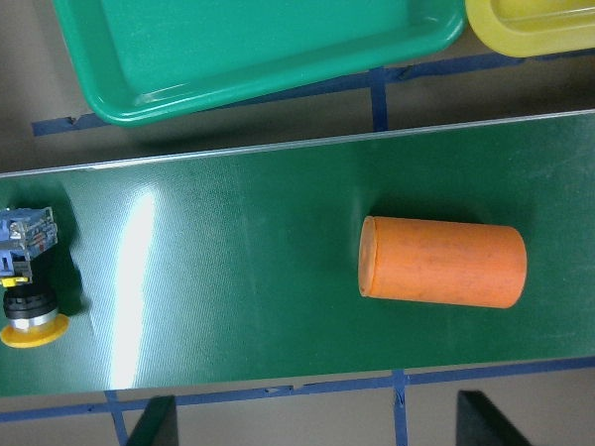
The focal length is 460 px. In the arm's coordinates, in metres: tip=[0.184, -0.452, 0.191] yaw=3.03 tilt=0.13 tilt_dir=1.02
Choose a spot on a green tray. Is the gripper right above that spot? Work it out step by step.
Green tray: at (155, 59)
Going straight down, the gripper lands at: (310, 284)
Gap right in the image: about -0.104 m
Gap up in the image: about 0.142 m
Image right, in the arm's axes = (cos(yaw), sin(yaw)) = (cos(3.03), sin(3.03)) = (-0.994, 0.111)
Image up, in the arm's axes = (-sin(yaw), cos(yaw)) = (-0.111, -0.994)
Move = gap right * image right + gap up * image up = -0.104 * (-0.994, 0.111) + 0.142 * (-0.111, -0.994) = (0.088, -0.153) m
New position = tip + move = (0.184, -0.452) + (0.088, -0.153) = (0.272, -0.605) m
Distance to move = sqrt(0.088^2 + (-0.153)^2) = 0.177 m
Lined up (within 0.02 m)? 0.177 >= 0.02, so no
